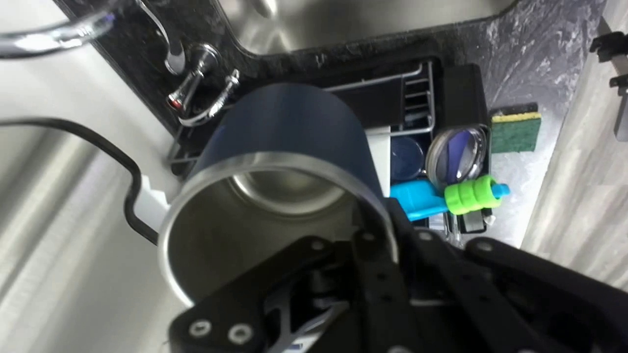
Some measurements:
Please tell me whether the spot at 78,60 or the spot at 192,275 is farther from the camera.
The spot at 78,60.

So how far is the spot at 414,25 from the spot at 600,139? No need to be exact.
~182 cm.

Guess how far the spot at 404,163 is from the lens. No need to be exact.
~45 cm.

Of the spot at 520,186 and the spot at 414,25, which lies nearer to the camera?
The spot at 414,25.

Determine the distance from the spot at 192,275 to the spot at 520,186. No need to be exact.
~74 cm.

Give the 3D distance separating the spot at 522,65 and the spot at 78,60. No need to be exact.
~65 cm.

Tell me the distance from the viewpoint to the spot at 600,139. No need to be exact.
~181 cm.

